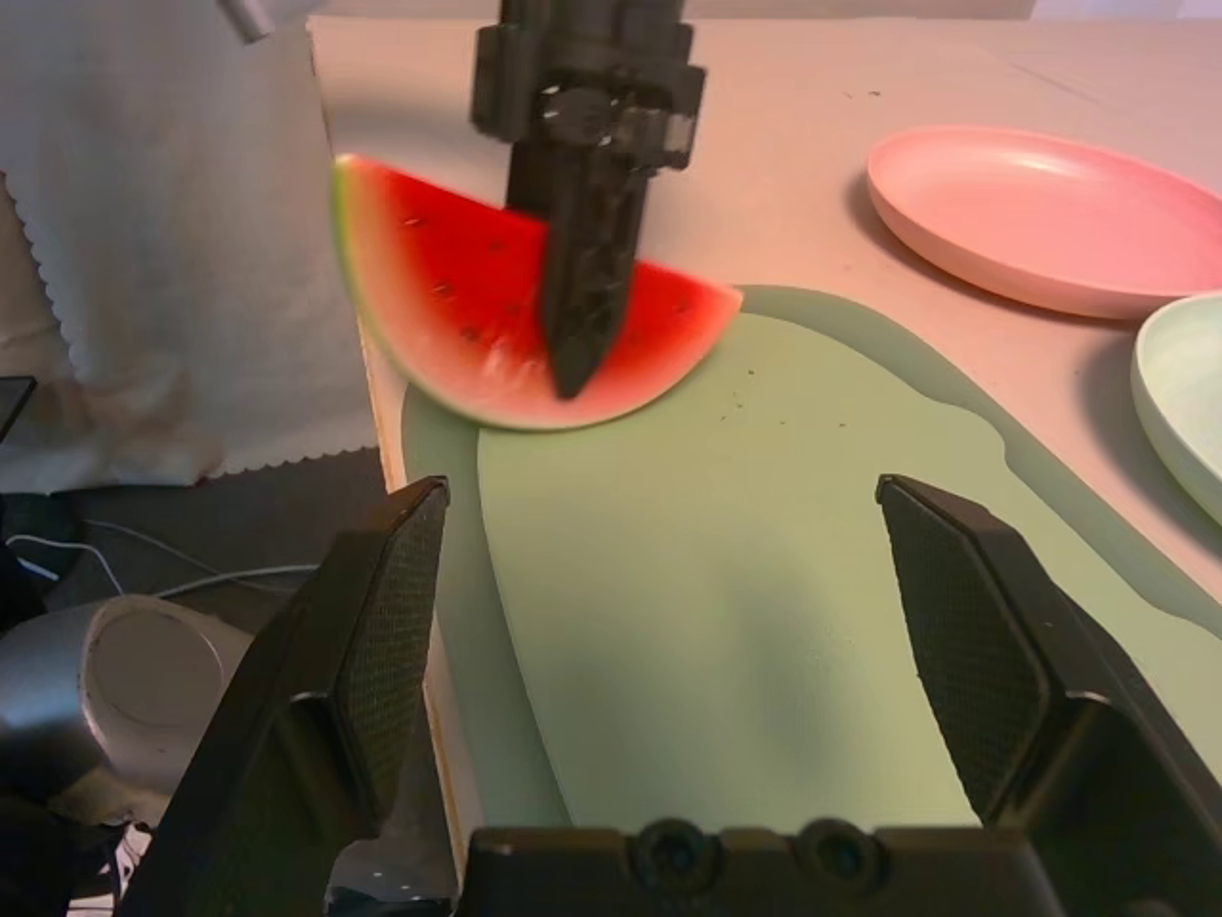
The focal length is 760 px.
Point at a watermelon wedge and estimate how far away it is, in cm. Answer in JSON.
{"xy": [443, 268], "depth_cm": 24.1}
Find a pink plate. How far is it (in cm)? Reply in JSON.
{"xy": [1058, 224], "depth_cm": 39.2}
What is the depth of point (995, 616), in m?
0.091
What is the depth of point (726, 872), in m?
0.059
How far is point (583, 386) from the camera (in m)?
0.260
